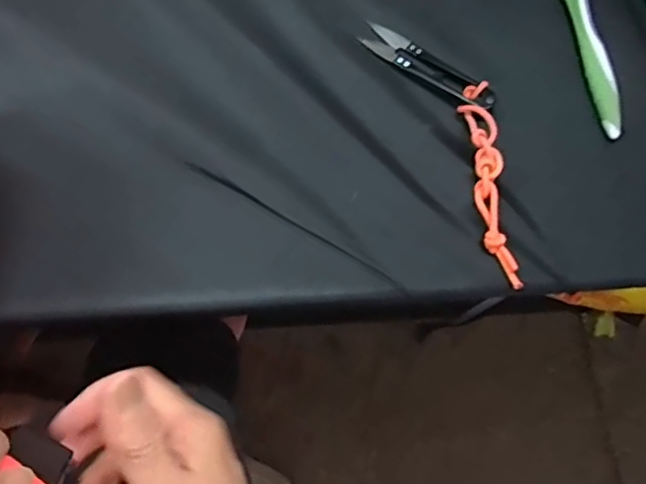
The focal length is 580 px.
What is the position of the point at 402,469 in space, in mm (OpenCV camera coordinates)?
(134, 395, 1041)

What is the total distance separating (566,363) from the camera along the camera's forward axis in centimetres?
108.8

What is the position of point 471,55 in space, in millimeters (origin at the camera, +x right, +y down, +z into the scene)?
(104, -131, 413)

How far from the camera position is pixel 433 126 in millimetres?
379

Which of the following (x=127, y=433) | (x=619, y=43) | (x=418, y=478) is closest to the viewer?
(x=127, y=433)

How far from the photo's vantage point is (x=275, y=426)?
102.1 cm

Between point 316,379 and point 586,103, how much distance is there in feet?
2.528

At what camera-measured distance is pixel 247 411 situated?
1.015m

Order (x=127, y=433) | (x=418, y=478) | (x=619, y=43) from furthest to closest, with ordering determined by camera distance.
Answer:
(x=418, y=478)
(x=619, y=43)
(x=127, y=433)

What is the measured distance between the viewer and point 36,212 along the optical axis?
35.4 centimetres

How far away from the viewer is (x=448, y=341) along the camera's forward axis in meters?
1.083

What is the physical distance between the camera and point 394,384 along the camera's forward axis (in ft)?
3.519

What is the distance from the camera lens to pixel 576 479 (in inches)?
41.48

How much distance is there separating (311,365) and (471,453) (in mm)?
318

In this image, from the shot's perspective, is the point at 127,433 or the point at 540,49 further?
the point at 540,49

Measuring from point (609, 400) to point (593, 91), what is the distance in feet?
2.789

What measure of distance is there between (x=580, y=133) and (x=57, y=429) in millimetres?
354

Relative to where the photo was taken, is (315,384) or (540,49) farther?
(315,384)

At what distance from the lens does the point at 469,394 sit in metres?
1.081

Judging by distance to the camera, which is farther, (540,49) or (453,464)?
(453,464)

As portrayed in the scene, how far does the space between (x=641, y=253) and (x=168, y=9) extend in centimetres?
39.9

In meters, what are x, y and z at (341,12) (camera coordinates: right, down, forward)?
(0.014, -0.172, 0.432)

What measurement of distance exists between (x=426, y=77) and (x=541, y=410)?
34.03 inches
